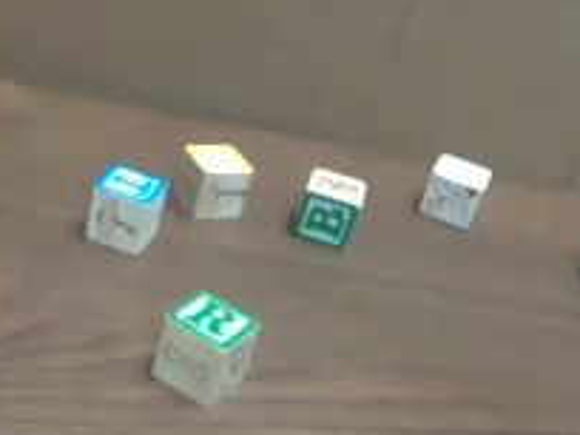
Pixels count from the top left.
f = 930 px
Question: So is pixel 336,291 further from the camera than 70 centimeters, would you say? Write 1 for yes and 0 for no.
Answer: 0

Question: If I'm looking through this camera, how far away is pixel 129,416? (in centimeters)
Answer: 35.5 centimeters

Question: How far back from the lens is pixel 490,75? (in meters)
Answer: 0.632 meters

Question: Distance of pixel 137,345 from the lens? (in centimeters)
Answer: 39.5 centimeters

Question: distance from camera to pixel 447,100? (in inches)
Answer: 25.2 inches

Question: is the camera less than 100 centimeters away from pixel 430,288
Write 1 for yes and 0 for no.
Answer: 1

